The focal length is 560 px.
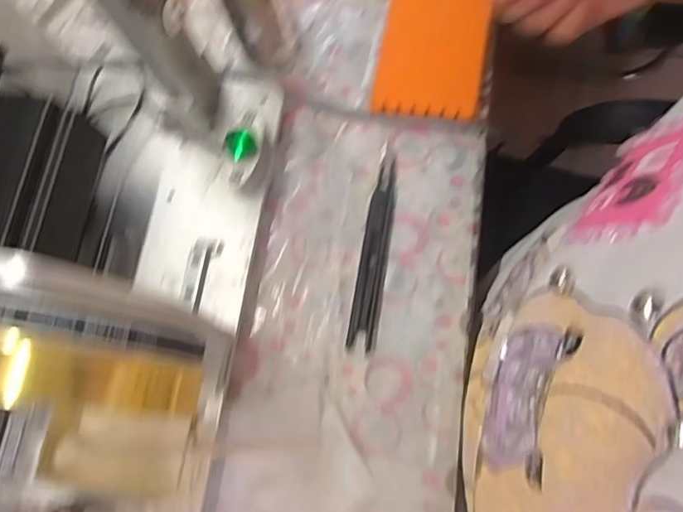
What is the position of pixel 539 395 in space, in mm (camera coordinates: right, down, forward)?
(97, 69, 274)

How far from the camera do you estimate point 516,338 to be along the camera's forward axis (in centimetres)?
30.2

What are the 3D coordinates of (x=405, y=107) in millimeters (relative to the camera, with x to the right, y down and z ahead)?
(50, -116, 435)

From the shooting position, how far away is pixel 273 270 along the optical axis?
422mm

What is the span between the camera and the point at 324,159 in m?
0.442

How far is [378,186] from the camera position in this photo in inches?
16.83

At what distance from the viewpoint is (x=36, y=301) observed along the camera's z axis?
0.214m

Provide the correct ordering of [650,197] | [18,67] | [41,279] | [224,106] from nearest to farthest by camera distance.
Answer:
[41,279] < [650,197] < [18,67] < [224,106]

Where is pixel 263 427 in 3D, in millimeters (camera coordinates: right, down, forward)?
(-53, 117, 382)

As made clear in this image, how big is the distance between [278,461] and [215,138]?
0.243 metres

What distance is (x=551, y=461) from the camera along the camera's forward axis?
0.808 feet

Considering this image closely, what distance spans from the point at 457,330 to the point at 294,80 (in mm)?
240

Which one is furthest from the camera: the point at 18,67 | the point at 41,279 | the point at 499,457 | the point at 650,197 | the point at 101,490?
the point at 18,67

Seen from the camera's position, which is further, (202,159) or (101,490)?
(202,159)

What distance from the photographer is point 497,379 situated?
1.004 feet

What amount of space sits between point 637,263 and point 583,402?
6.5cm

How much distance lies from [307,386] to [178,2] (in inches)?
10.06

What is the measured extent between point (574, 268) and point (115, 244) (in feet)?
1.055

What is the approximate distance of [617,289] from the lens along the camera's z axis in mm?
249

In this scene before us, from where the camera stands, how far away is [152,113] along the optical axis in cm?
43.5

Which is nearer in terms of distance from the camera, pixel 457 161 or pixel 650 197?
pixel 650 197

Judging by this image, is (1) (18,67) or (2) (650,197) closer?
(2) (650,197)

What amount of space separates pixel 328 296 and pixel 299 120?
0.488 ft
